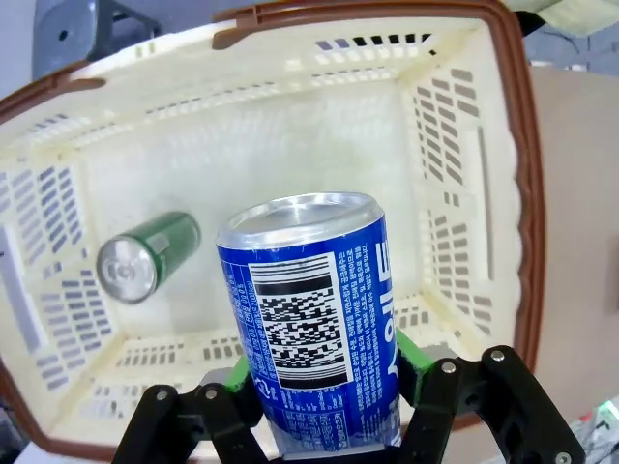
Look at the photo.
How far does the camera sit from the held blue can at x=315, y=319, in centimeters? Its depth is about 10 cm.
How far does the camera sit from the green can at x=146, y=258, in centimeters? Its depth is about 23 cm.
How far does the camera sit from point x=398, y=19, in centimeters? Its depth is about 15 cm.
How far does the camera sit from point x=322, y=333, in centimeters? Its depth is about 10 cm.
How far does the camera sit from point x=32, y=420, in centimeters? Its depth is about 19 cm.
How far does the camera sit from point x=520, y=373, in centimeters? Its depth is about 9 cm.
